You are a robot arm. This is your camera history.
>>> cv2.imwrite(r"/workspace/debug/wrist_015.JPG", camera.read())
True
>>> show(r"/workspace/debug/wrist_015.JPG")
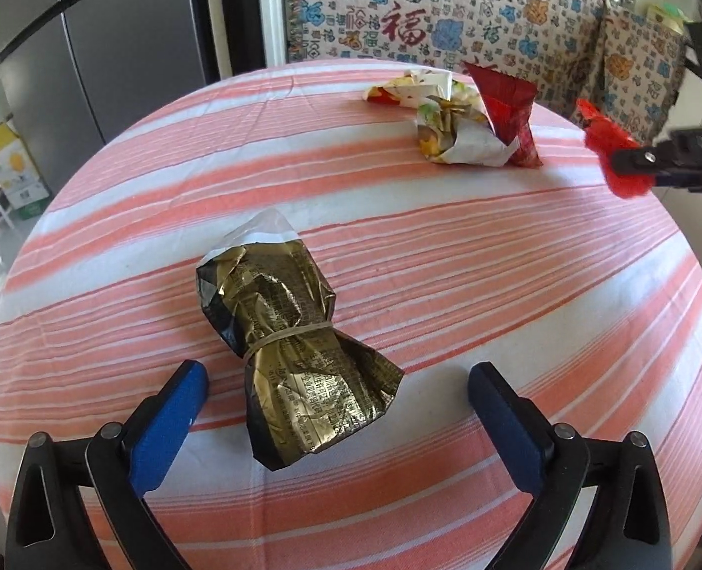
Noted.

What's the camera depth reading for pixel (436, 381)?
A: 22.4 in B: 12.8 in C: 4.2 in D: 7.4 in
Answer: C
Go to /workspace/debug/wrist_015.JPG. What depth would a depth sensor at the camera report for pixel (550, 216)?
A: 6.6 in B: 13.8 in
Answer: A
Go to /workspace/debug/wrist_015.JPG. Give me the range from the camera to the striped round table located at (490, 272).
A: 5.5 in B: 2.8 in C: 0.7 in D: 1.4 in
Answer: A
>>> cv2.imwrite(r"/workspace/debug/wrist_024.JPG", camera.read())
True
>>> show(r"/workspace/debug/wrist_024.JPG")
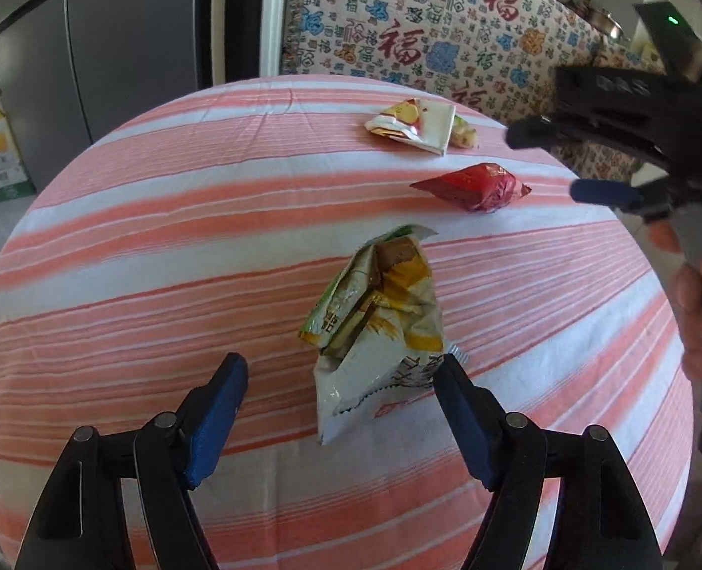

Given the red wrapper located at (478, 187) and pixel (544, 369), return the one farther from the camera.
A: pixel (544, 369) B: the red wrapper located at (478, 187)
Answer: B
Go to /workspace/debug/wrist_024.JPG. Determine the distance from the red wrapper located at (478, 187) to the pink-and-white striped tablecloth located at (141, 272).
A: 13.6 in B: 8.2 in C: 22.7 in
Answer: B
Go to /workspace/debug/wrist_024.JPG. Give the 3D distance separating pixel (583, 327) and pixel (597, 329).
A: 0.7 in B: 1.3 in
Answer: A
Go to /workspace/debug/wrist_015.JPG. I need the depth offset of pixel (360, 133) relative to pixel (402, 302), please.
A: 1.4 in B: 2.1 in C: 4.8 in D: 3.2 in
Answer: D
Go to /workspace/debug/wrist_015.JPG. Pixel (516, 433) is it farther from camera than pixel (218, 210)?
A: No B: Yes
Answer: A
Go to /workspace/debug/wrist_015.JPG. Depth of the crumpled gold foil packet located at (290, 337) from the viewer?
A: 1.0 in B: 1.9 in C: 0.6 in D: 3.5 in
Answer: D
